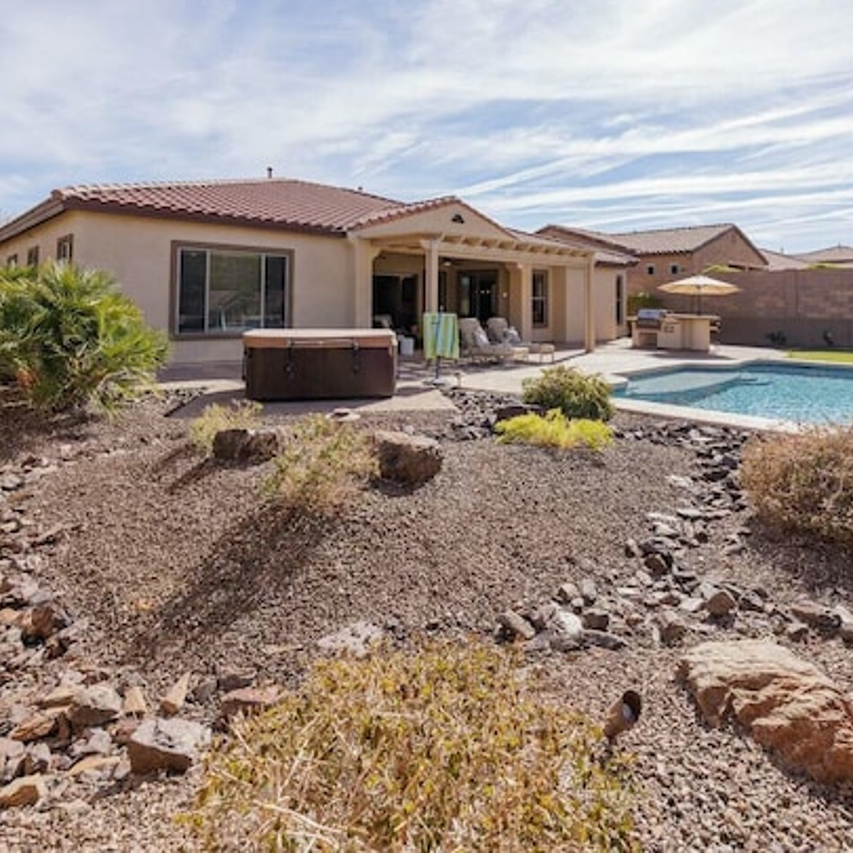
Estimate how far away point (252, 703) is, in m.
3.119
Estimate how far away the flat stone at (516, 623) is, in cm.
400.4
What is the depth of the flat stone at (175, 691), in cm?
337.7
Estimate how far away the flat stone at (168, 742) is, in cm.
274.6
